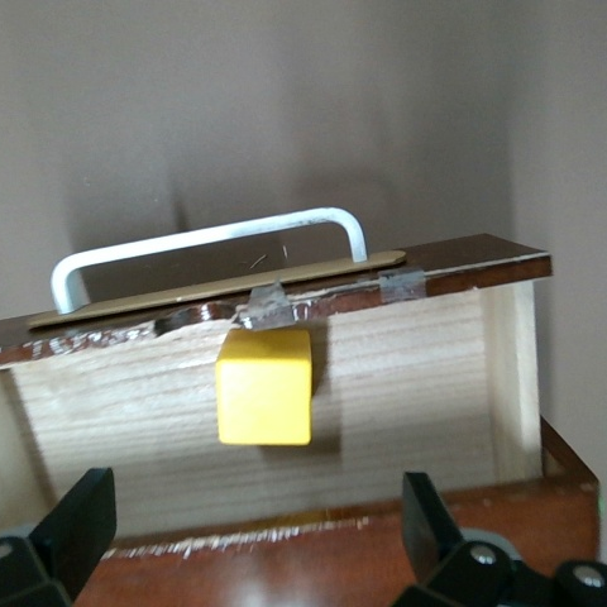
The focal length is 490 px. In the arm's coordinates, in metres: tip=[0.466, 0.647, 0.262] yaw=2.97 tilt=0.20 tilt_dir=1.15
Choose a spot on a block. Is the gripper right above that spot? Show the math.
Block: at (262, 366)
Going straight down, the gripper lands at: (280, 372)
Error right in the picture ≈ -0.009 m
Error up in the picture ≈ 0.004 m
Picture right, in the arm's axes = (cos(yaw), sin(yaw)) = (cos(2.97), sin(2.97)) = (-0.985, 0.171)
Picture up, in the arm's axes = (-sin(yaw), cos(yaw)) = (-0.171, -0.985)
Move = error right * picture right + error up * picture up = -0.009 * (-0.985, 0.171) + 0.004 * (-0.171, -0.985) = (0.008, -0.005) m
New position = tip + move = (0.466, 0.647) + (0.008, -0.005) = (0.474, 0.642) m
Distance to move = sqrt(0.008^2 + (-0.005)^2) = 0.009 m
Lined up (within 0.02 m)? 0.009 < 0.02, so yes
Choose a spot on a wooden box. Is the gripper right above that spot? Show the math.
Wooden box: at (425, 348)
Going straight down, the gripper lands at: (280, 372)
Error right in the picture ≈ 0.085 m
Error up in the picture ≈ -0.009 m (as if seen from straight overhead; perspective puts the point's pixel above the landing spot)
Picture right, in the arm's axes = (cos(yaw), sin(yaw)) = (cos(2.97), sin(2.97)) = (-0.985, 0.171)
Picture up, in the arm's axes = (-sin(yaw), cos(yaw)) = (-0.171, -0.985)
Move = error right * picture right + error up * picture up = 0.085 * (-0.985, 0.171) + (-0.009) * (-0.171, -0.985) = (-0.082, 0.023) m
New position = tip + move = (0.466, 0.647) + (-0.082, 0.023) = (0.384, 0.670) m
Distance to move = sqrt((-0.082)^2 + 0.023^2) = 0.085 m
Lined up (within 0.02 m)? 0.085 >= 0.02, so no
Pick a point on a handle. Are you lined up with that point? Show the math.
Handle: at (66, 290)
Going straight down, the gripper lands at: (280, 372)
Error right in the picture ≈ -0.113 m
Error up in the picture ≈ 0.038 m
Picture right, in the arm's axes = (cos(yaw), sin(yaw)) = (cos(2.97), sin(2.97)) = (-0.985, 0.171)
Picture up, in the arm's axes = (-sin(yaw), cos(yaw)) = (-0.171, -0.985)
Move = error right * picture right + error up * picture up = -0.113 * (-0.985, 0.171) + 0.038 * (-0.171, -0.985) = (0.105, -0.057) m
New position = tip + move = (0.466, 0.647) + (0.105, -0.057) = (0.571, 0.590) m
Distance to move = sqrt(0.105^2 + (-0.057)^2) = 0.119 m
Lined up (within 0.02 m)? 0.119 >= 0.02, so no
